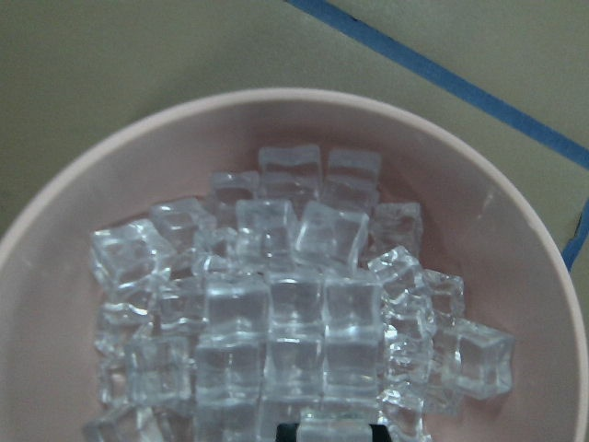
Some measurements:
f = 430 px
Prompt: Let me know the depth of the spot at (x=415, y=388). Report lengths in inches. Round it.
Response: I'd say 7 inches.

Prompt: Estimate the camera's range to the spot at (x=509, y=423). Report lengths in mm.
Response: 170 millimeters or so.

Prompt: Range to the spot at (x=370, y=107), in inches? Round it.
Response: Around 5 inches.

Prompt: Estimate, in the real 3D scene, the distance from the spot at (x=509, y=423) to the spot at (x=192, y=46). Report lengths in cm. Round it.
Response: Roughly 22 centimeters.

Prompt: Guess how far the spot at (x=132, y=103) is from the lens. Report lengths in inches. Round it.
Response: Looks like 8 inches.

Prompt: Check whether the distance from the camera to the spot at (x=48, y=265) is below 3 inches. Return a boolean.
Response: false

